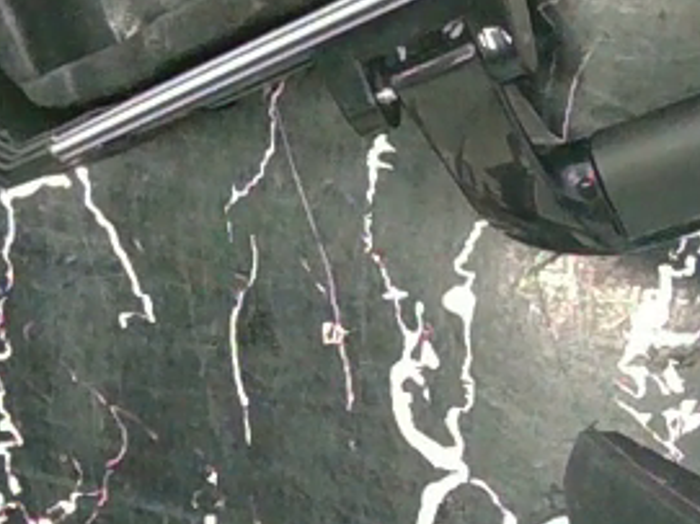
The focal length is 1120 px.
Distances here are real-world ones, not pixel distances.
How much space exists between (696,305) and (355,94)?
0.087 meters

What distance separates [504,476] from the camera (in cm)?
25.9

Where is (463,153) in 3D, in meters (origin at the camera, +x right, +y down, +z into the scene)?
(0.021, -0.020, 0.212)

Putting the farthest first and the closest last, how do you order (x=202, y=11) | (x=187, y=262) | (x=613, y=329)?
(x=187, y=262), (x=613, y=329), (x=202, y=11)

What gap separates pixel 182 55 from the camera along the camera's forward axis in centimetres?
21.3

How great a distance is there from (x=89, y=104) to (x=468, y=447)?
0.115 meters

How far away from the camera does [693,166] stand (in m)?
0.209

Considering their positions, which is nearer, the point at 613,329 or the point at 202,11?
the point at 202,11

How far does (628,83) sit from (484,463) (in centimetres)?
9.1

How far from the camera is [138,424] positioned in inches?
11.44

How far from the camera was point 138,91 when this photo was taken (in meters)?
0.219

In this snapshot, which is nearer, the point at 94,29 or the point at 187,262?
the point at 94,29

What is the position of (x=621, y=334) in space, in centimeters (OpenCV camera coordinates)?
(5.7, 1.6, 24.2)

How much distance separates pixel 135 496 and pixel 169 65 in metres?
0.132

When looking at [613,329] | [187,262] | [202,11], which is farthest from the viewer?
[187,262]

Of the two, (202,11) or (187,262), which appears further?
(187,262)

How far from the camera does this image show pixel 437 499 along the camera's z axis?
266 millimetres

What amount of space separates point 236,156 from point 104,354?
6.7 centimetres

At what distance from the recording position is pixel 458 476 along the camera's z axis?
0.864 feet

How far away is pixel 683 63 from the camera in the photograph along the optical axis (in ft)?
0.740

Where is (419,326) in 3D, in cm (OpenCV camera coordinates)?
(1.5, 1.5, 25.7)

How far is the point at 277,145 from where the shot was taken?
0.258 metres

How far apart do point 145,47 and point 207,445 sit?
112mm
